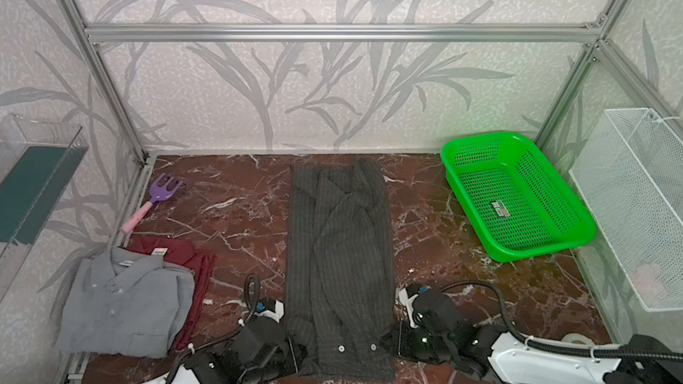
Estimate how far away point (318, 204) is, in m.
1.087
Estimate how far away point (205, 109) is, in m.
1.173
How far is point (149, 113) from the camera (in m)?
1.173
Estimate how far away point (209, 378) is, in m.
0.611
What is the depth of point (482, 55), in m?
1.052
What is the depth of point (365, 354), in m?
0.864
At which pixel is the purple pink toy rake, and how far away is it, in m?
(163, 191), 1.142 m
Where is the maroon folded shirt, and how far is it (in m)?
(140, 243), 1.025 m
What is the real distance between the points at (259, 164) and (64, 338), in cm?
63.5
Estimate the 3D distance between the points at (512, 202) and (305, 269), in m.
0.596
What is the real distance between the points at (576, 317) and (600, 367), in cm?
51.0
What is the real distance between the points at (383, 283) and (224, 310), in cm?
36.8
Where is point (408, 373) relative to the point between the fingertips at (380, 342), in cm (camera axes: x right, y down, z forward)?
5.5, 5.6, -2.3
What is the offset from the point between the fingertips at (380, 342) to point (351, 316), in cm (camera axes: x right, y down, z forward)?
-5.7, -4.1, 4.5
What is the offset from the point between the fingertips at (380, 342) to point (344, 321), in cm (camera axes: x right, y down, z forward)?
-7.4, -3.5, 2.3
